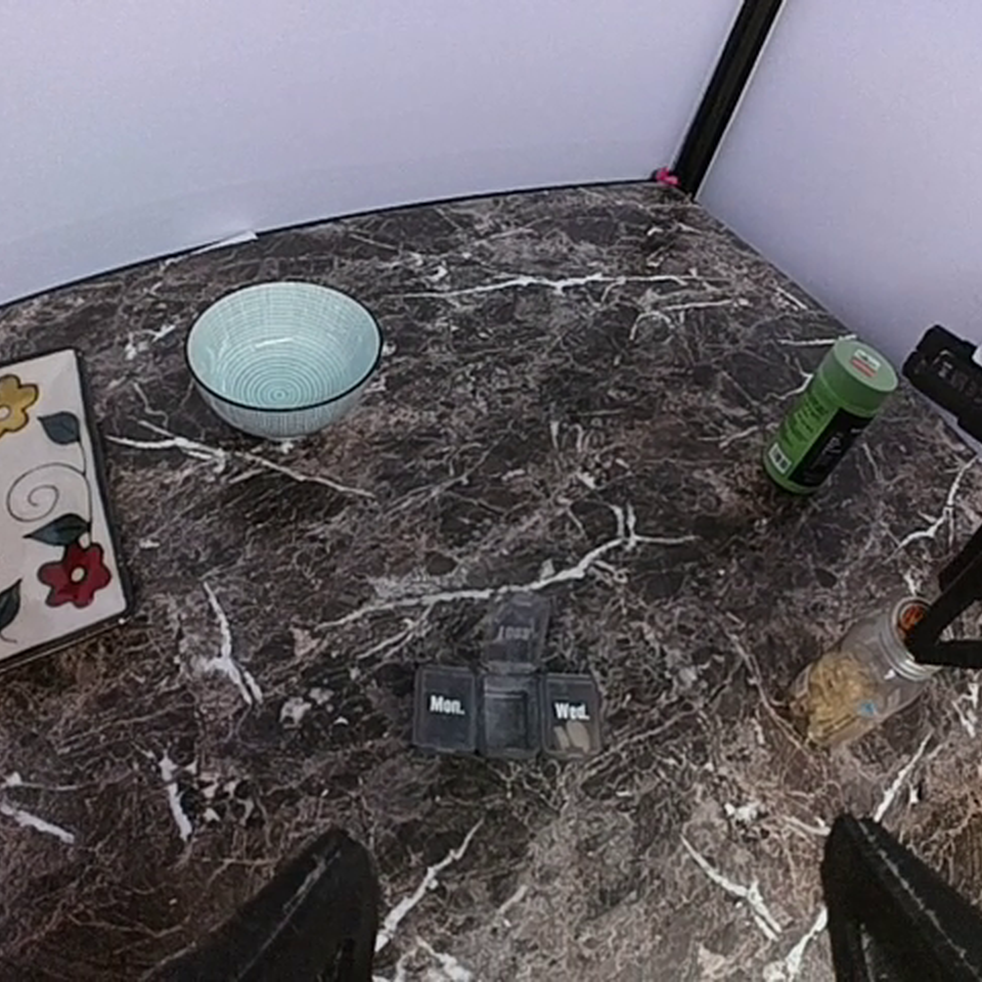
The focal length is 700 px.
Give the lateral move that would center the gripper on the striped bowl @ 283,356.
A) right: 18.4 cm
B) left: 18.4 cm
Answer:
B) left: 18.4 cm
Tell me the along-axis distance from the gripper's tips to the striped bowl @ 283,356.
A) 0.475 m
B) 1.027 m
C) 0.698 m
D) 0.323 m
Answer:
D) 0.323 m
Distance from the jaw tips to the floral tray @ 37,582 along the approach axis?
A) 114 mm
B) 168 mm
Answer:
B) 168 mm
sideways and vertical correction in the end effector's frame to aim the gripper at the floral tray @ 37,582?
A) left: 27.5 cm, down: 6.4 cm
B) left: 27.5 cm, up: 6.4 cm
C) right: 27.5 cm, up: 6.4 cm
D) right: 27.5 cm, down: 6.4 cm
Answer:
A) left: 27.5 cm, down: 6.4 cm
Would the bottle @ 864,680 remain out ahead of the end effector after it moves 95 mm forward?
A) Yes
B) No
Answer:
A) Yes
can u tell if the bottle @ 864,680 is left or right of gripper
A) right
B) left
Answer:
A) right
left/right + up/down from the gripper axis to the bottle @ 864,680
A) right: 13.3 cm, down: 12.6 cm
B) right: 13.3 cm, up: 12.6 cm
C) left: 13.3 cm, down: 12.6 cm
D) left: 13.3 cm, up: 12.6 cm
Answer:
A) right: 13.3 cm, down: 12.6 cm
